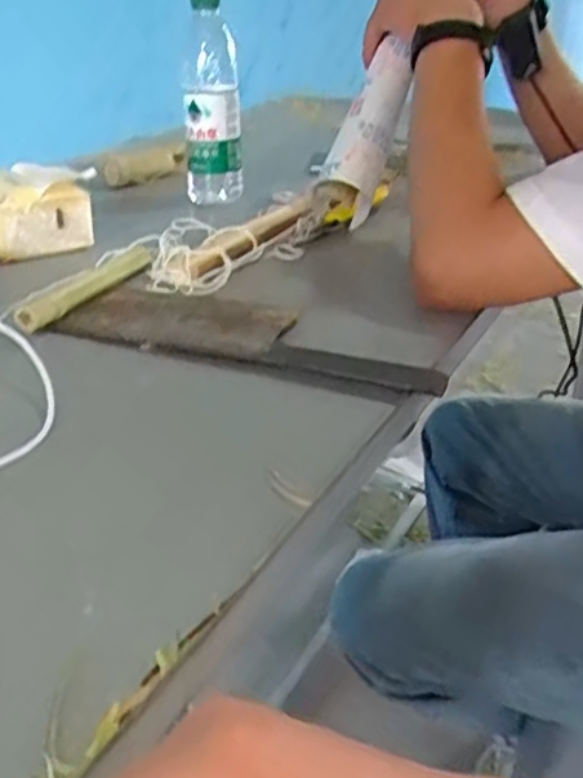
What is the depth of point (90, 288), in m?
0.650
